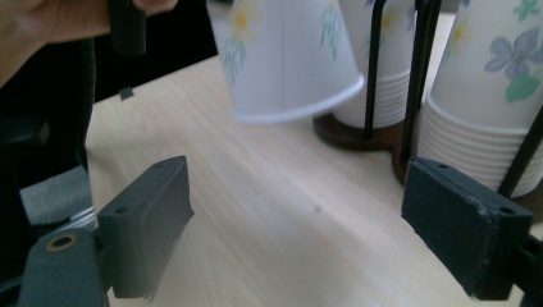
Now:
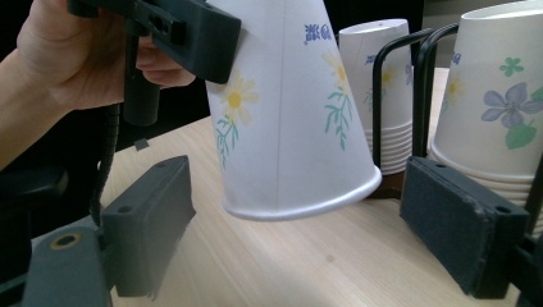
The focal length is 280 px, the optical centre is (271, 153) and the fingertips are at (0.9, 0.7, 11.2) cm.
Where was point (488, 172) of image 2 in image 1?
[484, 125]
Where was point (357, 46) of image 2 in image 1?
out of view
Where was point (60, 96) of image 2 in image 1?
[31, 26]
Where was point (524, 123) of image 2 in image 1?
[528, 74]
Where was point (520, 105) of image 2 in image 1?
[528, 54]
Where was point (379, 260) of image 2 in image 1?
[366, 210]
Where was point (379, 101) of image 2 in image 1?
[377, 49]
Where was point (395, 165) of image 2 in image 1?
[388, 118]
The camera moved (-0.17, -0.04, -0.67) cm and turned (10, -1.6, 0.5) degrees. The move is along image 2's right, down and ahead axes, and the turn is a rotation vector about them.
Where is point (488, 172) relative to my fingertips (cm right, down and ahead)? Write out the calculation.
Same point in image 1: (484, 125)
Lens distortion: small
With the camera's turn undone = (484, 125) rotated by (-10, 1.6, -0.5) degrees = (496, 172)
Parallax in x = 496 - 488 = 8 px, too small to triangulate
Depth by eye ~ 15.1 cm
Right of the camera ~ 11.9 cm
Down from the camera ~ 1.0 cm
Offset = (right, down, depth) - fingertips = (11.9, 1.0, 15.1) - (0.9, 0.7, 11.2) = (11.0, 0.3, 3.9) cm
Between the fingers? no
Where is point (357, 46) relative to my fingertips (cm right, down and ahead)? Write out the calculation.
Same point in image 1: out of view, so can't triangulate
Depth by eye ~ 21.2 cm
Right of the camera = (x - centre x) * depth / focal length = (357 - 271) * 21.2 / 280 = 6.5 cm
Down from the camera = (y - centre y) * depth / focal length = (46 - 153) * 21.2 / 280 = -8.1 cm
Offset = (right, down, depth) - fingertips = (6.5, -8.1, 21.2) - (0.9, 0.7, 11.2) = (5.6, -8.8, 10.0) cm
Between the fingers? no
